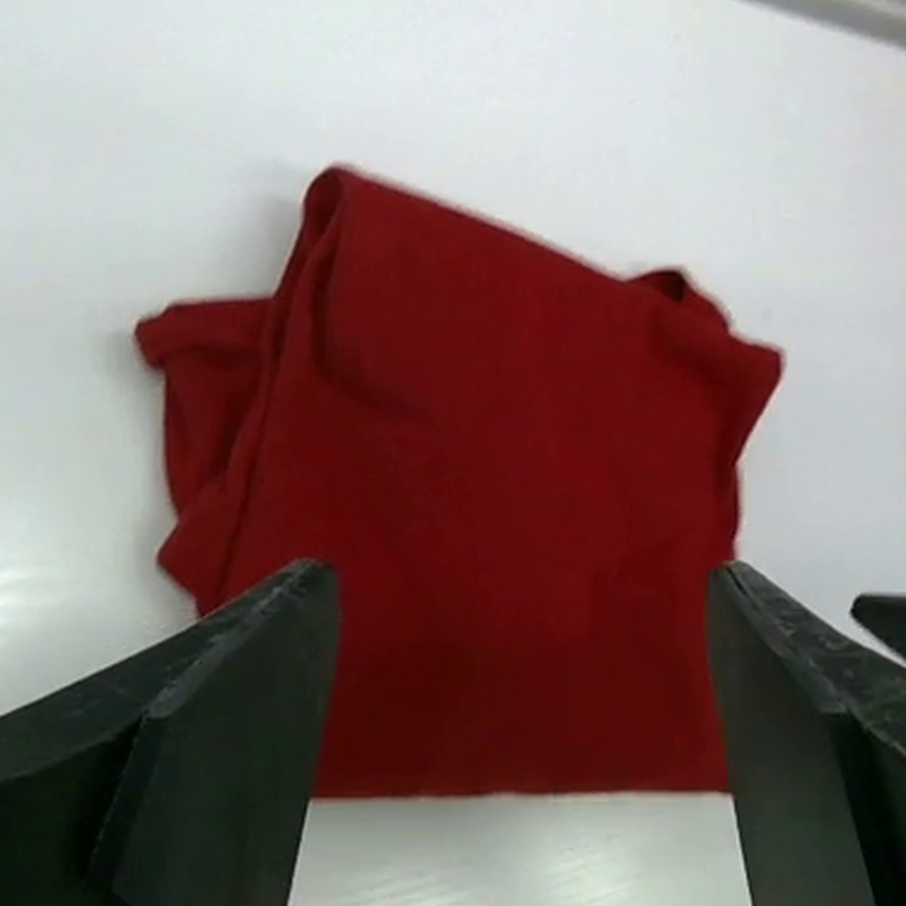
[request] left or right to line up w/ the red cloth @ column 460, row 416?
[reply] For the red cloth @ column 460, row 416, it's left.
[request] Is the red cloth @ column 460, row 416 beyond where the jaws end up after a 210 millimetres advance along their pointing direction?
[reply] no
